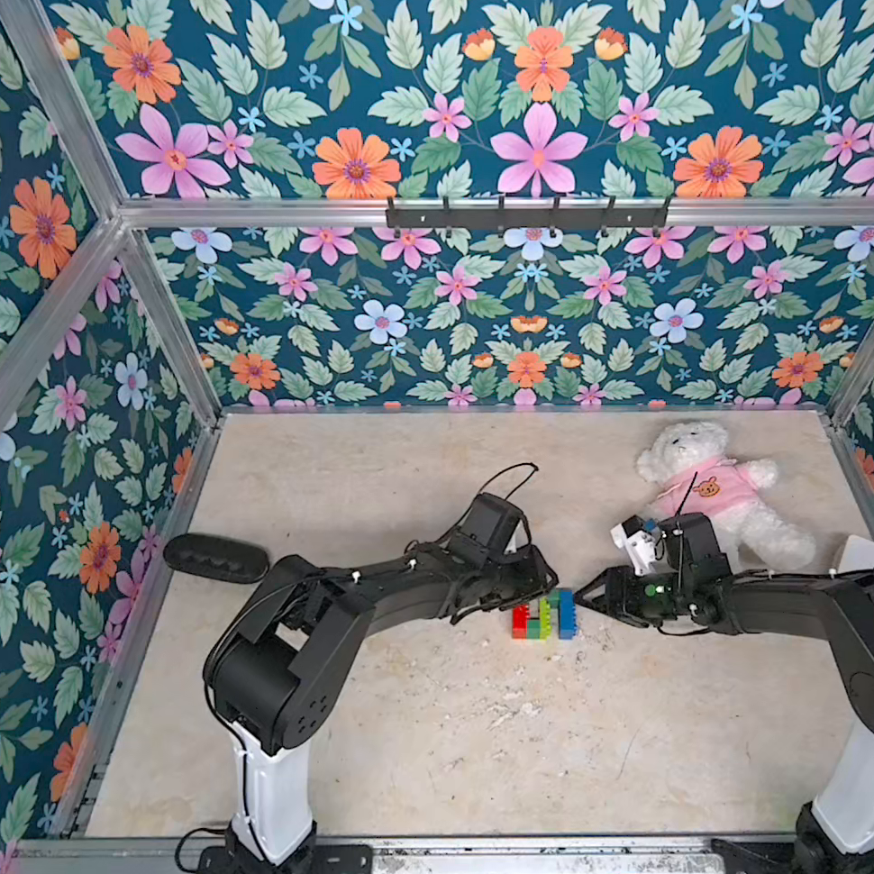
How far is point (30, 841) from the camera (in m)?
0.81
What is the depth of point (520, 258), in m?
1.03
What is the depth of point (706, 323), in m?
1.12
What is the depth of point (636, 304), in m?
1.09
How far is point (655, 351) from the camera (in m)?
1.16
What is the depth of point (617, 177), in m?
0.93
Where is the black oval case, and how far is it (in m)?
(224, 559), 0.985 m
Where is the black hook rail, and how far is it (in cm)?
(397, 217), 92.9 cm
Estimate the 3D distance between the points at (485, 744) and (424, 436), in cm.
54.5
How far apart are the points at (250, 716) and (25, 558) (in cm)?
49.7
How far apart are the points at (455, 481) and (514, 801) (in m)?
0.51
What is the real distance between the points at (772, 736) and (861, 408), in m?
0.66
